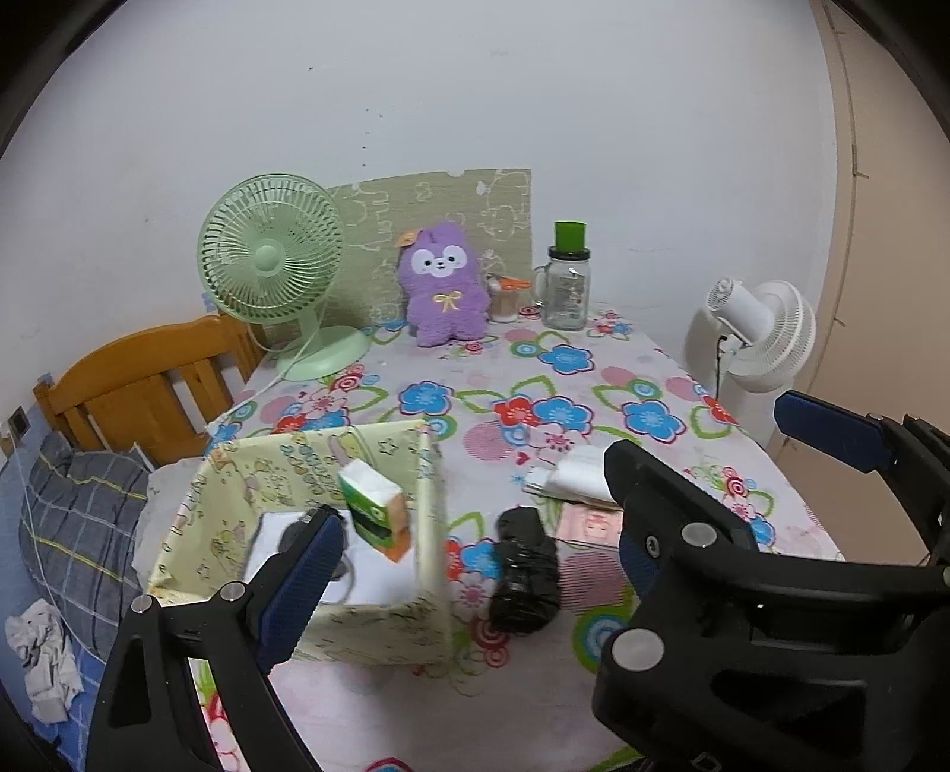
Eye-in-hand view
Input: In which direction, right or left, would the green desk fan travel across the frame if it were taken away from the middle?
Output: Left.
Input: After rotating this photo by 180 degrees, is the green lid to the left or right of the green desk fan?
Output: Left.
